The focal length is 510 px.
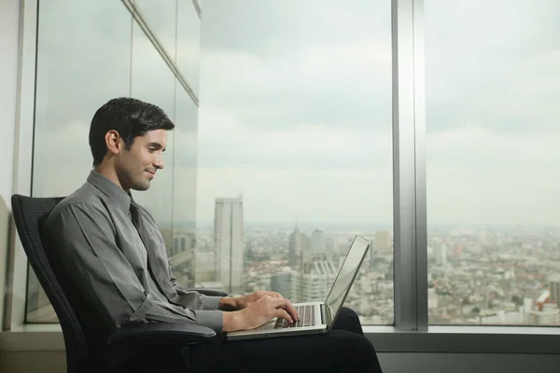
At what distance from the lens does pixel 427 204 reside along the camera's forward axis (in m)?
2.53

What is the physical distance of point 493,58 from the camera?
255 centimetres

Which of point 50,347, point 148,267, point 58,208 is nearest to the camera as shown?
point 58,208

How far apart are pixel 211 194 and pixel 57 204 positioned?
1084 mm

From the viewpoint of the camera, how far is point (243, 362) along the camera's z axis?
1.45 meters

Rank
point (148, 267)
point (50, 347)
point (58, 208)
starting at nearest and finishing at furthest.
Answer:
point (58, 208) → point (148, 267) → point (50, 347)

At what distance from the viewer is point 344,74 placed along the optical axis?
2.57 m

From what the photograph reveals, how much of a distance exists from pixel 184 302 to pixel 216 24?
1440 mm

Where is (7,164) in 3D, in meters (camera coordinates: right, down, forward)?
(-1.22, -0.10, 2.30)

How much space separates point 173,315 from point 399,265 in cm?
134

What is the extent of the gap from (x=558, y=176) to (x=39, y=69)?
256 centimetres

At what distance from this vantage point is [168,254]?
251cm

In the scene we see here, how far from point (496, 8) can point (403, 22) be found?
0.47 meters

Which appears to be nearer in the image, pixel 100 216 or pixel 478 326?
pixel 100 216

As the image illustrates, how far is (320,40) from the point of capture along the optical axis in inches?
102

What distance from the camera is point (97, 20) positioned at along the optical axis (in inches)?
98.1

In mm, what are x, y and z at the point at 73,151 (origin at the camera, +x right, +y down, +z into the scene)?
(-985, -167, 2449)

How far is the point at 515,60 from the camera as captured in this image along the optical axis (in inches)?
100

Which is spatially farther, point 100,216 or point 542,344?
point 542,344

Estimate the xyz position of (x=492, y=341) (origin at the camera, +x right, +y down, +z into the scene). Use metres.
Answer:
(0.99, 0.73, 2.40)

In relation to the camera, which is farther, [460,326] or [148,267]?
[460,326]

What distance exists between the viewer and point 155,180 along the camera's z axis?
2.51 metres

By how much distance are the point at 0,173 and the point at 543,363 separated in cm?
262
